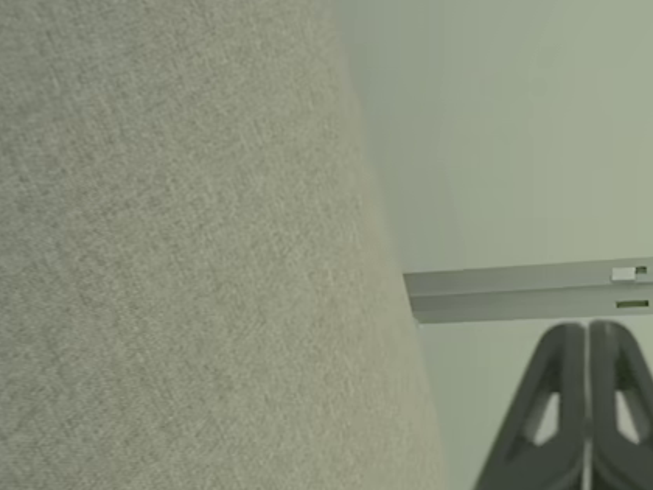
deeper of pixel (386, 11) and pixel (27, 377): Pixel (386, 11)
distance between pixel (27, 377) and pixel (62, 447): 0.020 meters
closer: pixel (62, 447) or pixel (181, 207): Pixel (62, 447)
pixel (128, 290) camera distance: 0.230 meters
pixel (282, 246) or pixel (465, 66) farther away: Pixel (465, 66)
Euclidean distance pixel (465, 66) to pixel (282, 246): 0.407 meters
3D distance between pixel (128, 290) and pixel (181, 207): 0.037 meters
